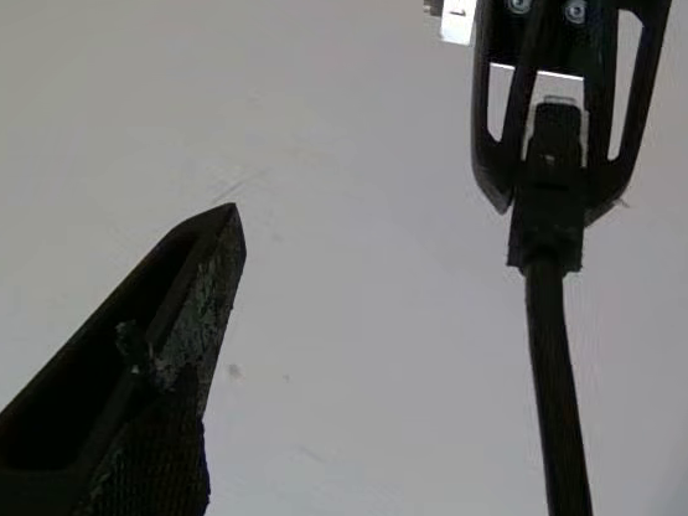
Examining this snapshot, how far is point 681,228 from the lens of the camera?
1.658ft

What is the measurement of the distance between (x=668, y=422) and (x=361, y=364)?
0.188 m

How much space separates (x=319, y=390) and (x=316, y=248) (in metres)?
0.079

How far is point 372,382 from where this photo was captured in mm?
441

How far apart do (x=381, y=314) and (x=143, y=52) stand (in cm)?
20.0

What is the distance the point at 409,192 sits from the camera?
48.3 centimetres

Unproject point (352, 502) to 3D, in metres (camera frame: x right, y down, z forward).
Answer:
(0.006, 0.125, 0.419)

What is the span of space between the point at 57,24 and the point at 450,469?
12.83 inches

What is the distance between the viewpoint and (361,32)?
0.515 meters

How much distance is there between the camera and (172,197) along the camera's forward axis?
1.504ft

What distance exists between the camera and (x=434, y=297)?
1.517 feet

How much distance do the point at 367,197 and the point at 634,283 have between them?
174 mm

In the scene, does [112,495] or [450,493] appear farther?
[450,493]

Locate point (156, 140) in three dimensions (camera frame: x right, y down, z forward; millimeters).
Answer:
(-99, -64, 468)

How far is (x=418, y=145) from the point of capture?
1.630ft

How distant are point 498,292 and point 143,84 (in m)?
0.232

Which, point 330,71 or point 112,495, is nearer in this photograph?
point 112,495

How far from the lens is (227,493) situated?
412mm

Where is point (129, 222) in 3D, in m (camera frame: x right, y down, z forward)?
(-0.109, -0.019, 0.450)

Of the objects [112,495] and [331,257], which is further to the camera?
[331,257]

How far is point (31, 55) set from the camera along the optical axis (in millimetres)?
473
